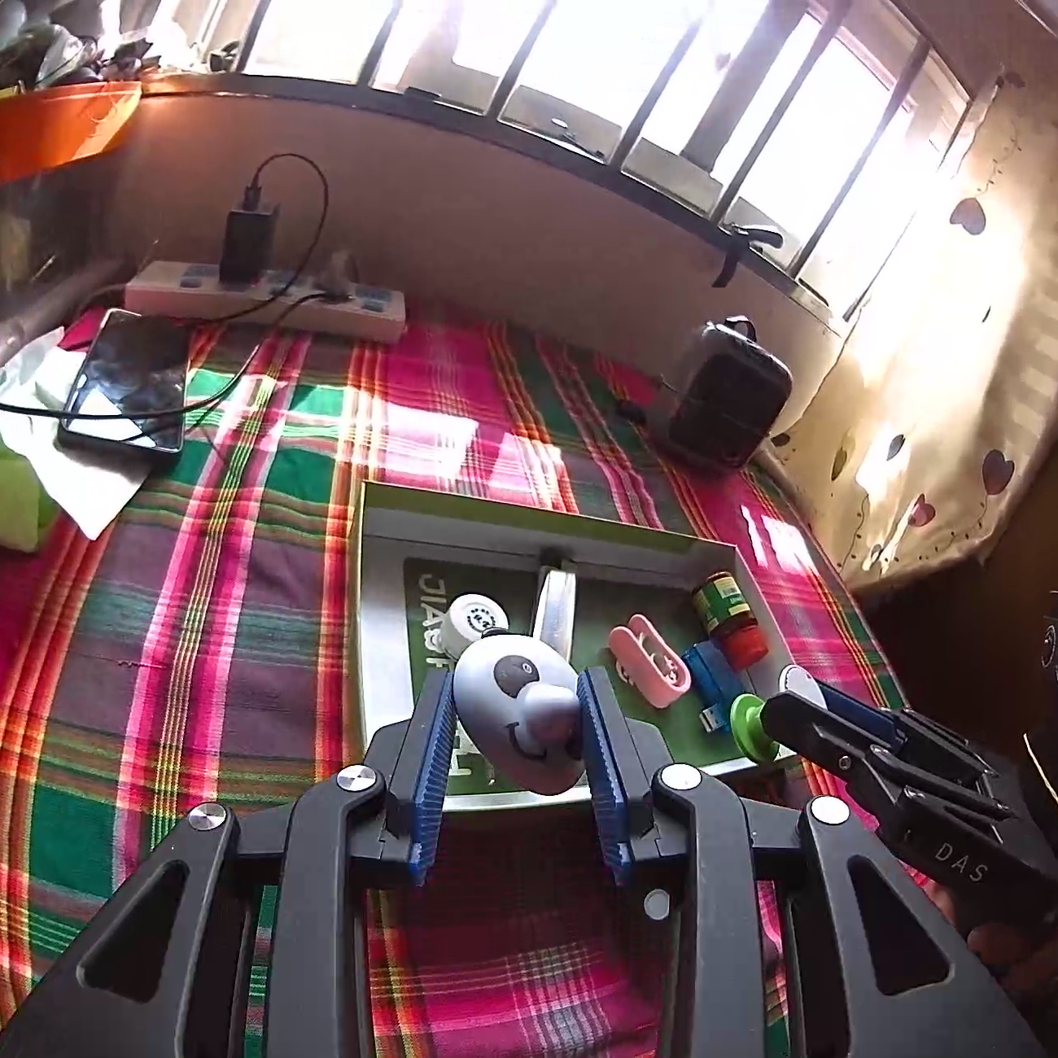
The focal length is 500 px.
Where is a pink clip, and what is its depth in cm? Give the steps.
Pixel: (649, 660)
Edges: (625, 681), (668, 645)
Apparent size = √((668 − 625)² + (681 − 645)²) = 56 px
Real size ≈ 2.9 cm
Depth = focal length × real size / apparent size = 500 × 2.9 / 56 = 25.9 cm
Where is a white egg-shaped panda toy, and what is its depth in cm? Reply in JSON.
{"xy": [522, 725], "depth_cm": 11.2}
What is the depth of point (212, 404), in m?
0.266
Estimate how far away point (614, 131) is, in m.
0.408
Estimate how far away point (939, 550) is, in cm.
53.1
